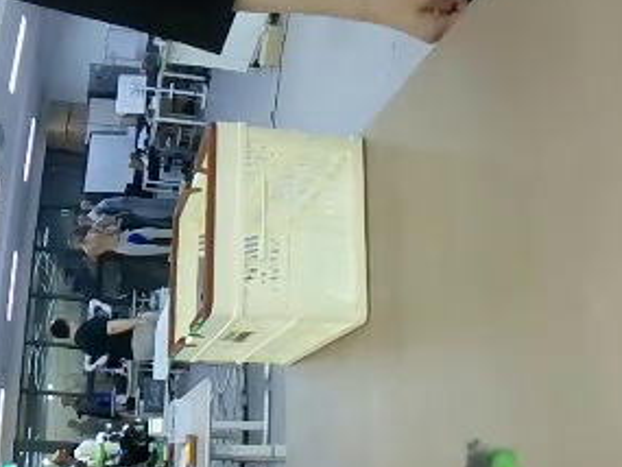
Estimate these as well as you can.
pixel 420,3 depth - 82.6 cm.
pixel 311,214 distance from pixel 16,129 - 456.4 cm.
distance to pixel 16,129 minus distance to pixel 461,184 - 428.0 cm.
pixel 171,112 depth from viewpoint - 543.8 cm.
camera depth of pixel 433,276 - 80.1 cm.
